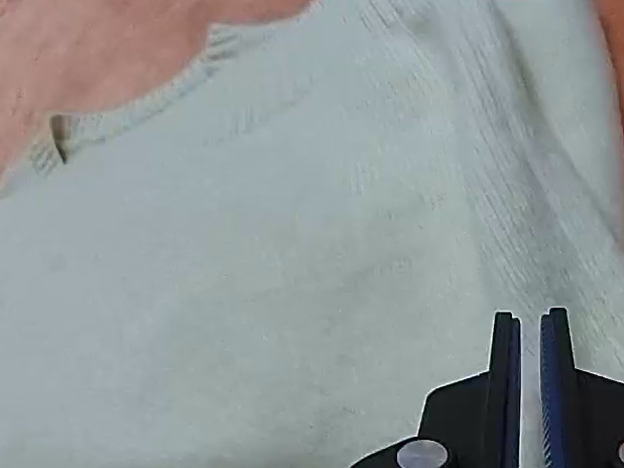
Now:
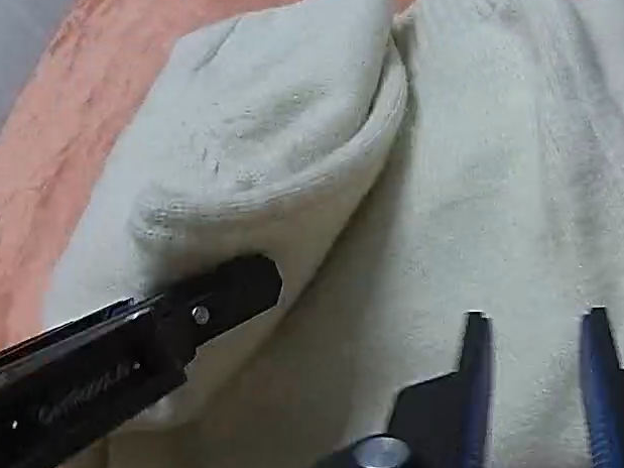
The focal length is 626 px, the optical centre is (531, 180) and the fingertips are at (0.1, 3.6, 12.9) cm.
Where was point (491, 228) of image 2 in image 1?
[413, 313]
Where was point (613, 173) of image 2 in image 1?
[560, 227]
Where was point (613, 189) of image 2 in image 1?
[562, 247]
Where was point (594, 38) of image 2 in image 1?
[527, 52]
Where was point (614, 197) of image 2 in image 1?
[564, 258]
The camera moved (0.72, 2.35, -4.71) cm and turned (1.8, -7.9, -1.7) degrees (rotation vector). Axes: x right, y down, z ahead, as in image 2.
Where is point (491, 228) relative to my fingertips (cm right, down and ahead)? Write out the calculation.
In image 1: (413, 313)
Lens distortion: small
Corrected for the turn = (413, 313) rotated by (-1.8, 7.9, 1.7) degrees = (496, 329)
Parallax in y = 329 - 228 = 101 px
Pixels from centre = 329 - 180 = 149 px
Depth = (focal length * move down - pixels from centre * move ahead) / parallax = (626 * 2.35 - 149 * (-4.71)) / 101 = (1471.1 - (-701.79)) / 101 = 2172.89 / 101 = 21.5 cm
Right of the camera = (x - centre x) * depth / focal length = (491 - 531) * 21.5 / 626 = -1.4 cm
Down from the camera = (y - centre y) * depth / focal length = (228 - 180) * 21.5 / 626 = 1.6 cm
Offset = (right, down, depth) - fingertips = (-1.4, 1.6, 21.5) - (0.1, 3.6, 12.9) = (-1.5, -2.0, 8.6) cm
Would the fingertips close on that exact spot? no
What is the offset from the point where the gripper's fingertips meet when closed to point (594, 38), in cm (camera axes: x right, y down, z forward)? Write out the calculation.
In image 1: (527, 52)
Lens distortion: small
Corrected for the turn = (527, 52) rotated by (-1.8, 7.9, 1.7) degrees = (617, 73)
Parallax in y = 73 - 38 = 35 px
Pixels from centre = 73 - 180 = -107 px
Depth = (focal length * move down - pixels from centre * move ahead) / parallax = (626 * 2.35 - (-107) * (-4.71)) / 35 = (1471.1 - 503.97) / 35 = 967.13 / 35 = 27.6 cm
Right of the camera = (x - centre x) * depth / focal length = (594 - 531) * 27.6 / 626 = 2.8 cm
Down from the camera = (y - centre y) * depth / focal length = (38 - 180) * 27.6 / 626 = -6.3 cm
Offset = (right, down, depth) - fingertips = (2.8, -6.3, 27.6) - (0.1, 3.6, 12.9) = (2.7, -9.9, 14.7) cm
Would the fingertips close on that exact spot? no
